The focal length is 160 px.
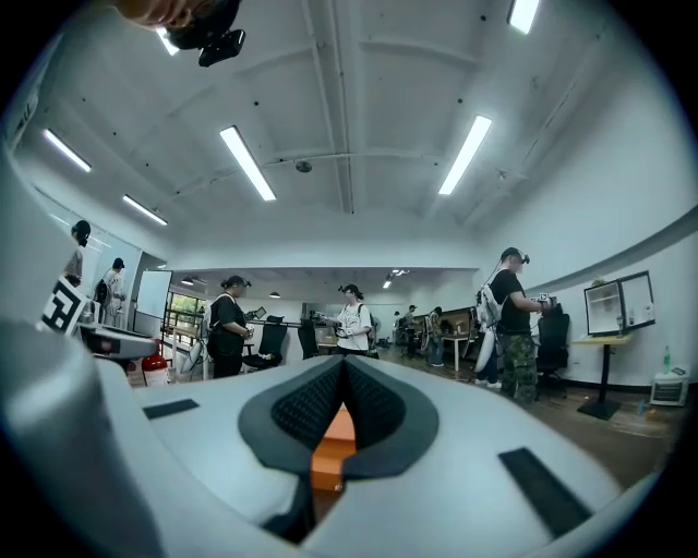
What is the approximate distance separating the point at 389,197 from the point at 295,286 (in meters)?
4.21

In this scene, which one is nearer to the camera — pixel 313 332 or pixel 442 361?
pixel 313 332

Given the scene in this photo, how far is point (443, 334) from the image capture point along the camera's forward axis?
394.5cm

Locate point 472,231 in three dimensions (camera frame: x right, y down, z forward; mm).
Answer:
(2863, -1030, 3149)

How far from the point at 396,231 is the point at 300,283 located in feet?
12.43

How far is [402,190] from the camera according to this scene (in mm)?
2854

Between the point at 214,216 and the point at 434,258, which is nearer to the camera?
the point at 434,258

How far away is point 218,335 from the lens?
1451 millimetres

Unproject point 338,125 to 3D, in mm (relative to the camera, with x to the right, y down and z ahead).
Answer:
(-115, -2052, 1769)

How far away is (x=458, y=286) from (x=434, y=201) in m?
2.50

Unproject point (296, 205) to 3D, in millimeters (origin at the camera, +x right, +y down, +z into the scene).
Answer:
(-1169, -1637, 3511)

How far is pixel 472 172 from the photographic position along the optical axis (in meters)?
2.07

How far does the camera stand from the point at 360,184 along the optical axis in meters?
2.70

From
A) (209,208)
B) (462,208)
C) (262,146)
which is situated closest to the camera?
(262,146)

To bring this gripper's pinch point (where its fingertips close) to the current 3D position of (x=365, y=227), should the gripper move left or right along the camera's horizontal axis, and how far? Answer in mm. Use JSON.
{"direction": "right", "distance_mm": 401}

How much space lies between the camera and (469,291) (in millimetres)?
3480

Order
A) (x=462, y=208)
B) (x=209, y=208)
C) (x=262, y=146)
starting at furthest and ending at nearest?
(x=209, y=208) > (x=462, y=208) > (x=262, y=146)

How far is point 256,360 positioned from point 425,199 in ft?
14.01

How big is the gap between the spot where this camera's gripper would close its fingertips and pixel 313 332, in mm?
2933

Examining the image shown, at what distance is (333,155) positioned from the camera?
1.73m

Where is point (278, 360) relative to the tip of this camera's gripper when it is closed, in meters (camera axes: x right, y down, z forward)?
(-1.113, 1.317, 2.307)

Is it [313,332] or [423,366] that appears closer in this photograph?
[313,332]

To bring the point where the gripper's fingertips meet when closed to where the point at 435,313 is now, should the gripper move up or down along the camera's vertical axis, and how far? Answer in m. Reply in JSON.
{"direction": "down", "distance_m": 0.932}

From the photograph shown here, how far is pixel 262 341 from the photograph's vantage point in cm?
260.2

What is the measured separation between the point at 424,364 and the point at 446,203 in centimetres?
392.1

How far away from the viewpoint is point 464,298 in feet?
12.11

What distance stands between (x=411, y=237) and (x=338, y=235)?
1.52 metres
